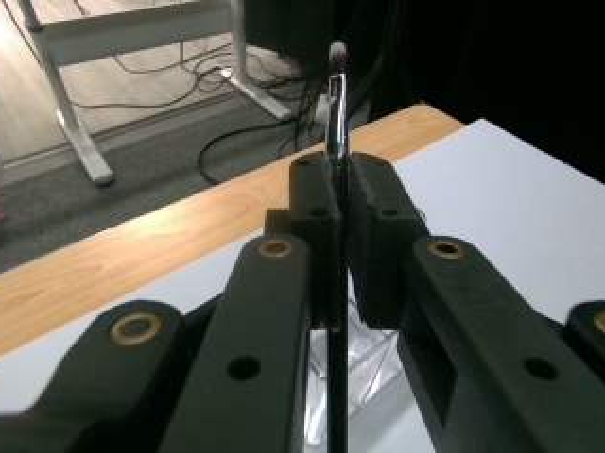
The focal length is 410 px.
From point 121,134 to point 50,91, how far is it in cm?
48.7

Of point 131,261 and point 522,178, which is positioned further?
point 522,178

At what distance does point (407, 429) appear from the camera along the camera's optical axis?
27.2 cm

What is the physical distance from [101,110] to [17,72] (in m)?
0.548

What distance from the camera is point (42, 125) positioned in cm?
159.8

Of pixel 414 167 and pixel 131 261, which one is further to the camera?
pixel 414 167

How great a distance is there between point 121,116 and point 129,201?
0.529 m

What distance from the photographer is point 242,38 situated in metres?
1.728

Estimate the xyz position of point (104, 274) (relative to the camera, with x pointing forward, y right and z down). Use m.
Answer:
(0.370, -0.176, 0.043)

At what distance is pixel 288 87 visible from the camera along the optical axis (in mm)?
1925

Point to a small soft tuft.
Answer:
(337, 57)

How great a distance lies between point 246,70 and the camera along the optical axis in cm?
184.6

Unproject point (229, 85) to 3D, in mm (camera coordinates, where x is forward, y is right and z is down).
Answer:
(1905, -335, -652)

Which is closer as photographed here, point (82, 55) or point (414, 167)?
point (414, 167)

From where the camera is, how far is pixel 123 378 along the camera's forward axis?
0.179 feet

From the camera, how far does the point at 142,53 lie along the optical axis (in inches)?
82.68

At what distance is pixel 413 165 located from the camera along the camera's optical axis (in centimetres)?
48.1

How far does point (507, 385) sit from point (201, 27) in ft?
5.915
